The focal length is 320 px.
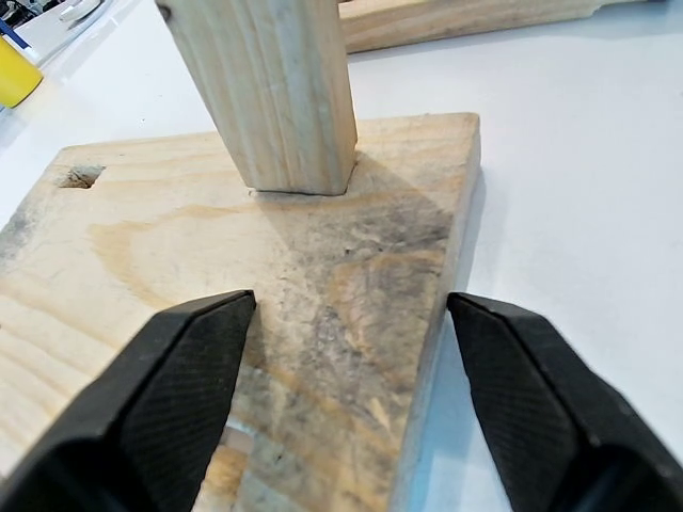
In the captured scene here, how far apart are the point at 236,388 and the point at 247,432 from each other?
1.2cm

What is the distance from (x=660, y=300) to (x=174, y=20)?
0.514ft

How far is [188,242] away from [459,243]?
0.099 meters

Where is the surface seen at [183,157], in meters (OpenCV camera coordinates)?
(-0.074, -0.055, 0.146)

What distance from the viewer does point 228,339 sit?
0.083 metres

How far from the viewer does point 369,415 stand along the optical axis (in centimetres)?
7.7

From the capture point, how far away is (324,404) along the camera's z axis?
81 millimetres

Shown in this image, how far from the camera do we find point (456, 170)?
0.103 m

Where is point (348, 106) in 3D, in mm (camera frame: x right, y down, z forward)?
(0, -55, 103)

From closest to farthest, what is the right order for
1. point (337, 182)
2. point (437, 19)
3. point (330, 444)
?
point (330, 444) → point (337, 182) → point (437, 19)

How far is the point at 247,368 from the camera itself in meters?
0.093

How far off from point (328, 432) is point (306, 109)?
88 mm

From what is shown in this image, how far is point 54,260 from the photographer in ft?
0.455

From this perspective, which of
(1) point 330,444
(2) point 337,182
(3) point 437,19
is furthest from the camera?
(3) point 437,19

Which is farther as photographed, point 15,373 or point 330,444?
point 15,373

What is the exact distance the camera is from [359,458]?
7.6cm

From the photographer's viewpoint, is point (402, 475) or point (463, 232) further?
point (463, 232)

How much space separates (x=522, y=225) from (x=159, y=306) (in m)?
0.132

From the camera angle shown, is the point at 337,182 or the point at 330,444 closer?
the point at 330,444

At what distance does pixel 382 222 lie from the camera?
0.100 meters

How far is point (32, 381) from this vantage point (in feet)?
0.368

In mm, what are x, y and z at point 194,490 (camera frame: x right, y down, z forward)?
(-32, 44, 68)

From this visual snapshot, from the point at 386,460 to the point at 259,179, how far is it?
96 mm
